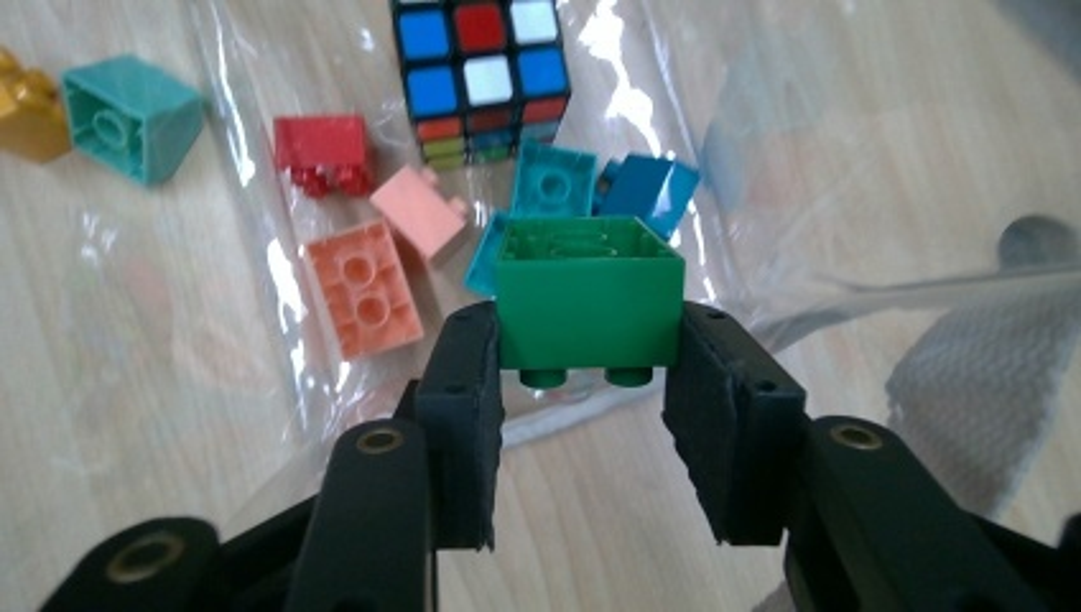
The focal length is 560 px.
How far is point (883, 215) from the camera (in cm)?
26.4
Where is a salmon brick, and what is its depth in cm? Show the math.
Position in the image: (363, 289)
Opposite edges: (345, 232), (386, 350)
Apparent span = sqrt((386 - 345)**2 + (350 - 232)**2) = 125 px
Actual span ~ 4.7 cm
Distance = focal length * actual span / apparent span = 560 * 4.7 / 125 = 21.1 cm
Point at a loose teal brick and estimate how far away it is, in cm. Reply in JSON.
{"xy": [136, 116], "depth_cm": 19.4}
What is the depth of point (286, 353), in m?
0.223
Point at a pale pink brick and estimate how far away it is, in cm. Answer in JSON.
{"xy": [419, 212], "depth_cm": 20.2}
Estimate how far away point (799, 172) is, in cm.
25.9
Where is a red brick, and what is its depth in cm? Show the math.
Position in the image: (325, 154)
Opposite edges: (276, 158), (367, 153)
Apparent span = sqrt((367 - 276)**2 + (158 - 153)**2) = 91 px
Actual span ~ 3.2 cm
Distance = focal length * actual span / apparent span = 560 * 3.2 / 91 = 19.7 cm
